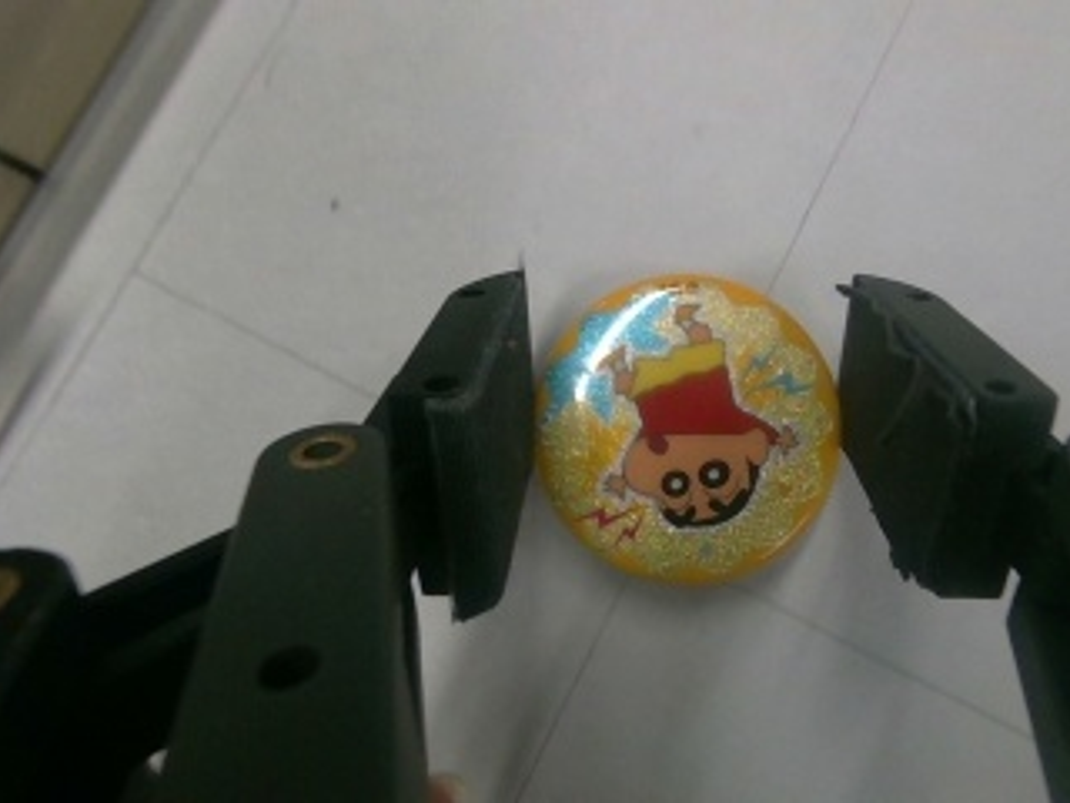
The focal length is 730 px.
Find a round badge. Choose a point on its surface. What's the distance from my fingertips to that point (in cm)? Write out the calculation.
Where the fingertips would meet: pixel (671, 370), depth ≈ 10.8 cm
Round badge: pixel (690, 416), depth ≈ 9.4 cm
Ahead = object depth - fingertip depth = 9.4 - 10.8 = -1.4 cm
Right of the fingertips ≈ 0.2 cm
Down from the fingertips ≈ 0.7 cm
Distance = sqrt(ahead^2 + right^2 + down^2) = sqrt((-1.4)^2 + 0.2^2 + 0.7^2) = 1.6 cm
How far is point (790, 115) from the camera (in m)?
0.12
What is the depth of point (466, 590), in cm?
8.2
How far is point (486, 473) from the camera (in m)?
0.08
